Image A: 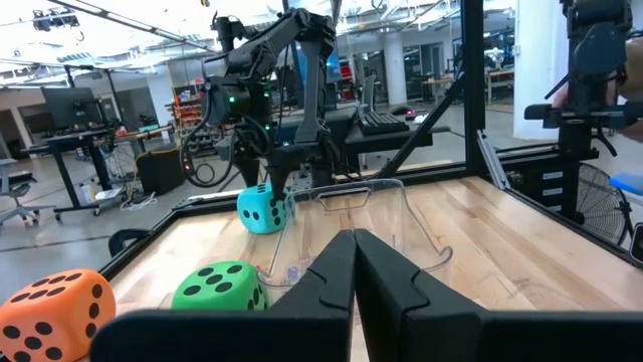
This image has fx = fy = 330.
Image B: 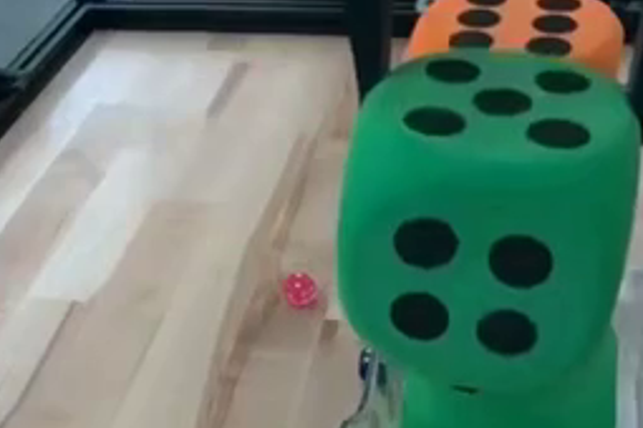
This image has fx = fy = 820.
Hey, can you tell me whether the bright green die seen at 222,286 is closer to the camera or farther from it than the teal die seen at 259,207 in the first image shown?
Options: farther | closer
closer

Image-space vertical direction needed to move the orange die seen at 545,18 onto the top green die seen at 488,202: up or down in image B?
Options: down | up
down

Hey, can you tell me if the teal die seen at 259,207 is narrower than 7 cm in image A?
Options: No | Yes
No

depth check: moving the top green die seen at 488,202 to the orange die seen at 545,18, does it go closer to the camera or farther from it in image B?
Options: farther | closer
farther

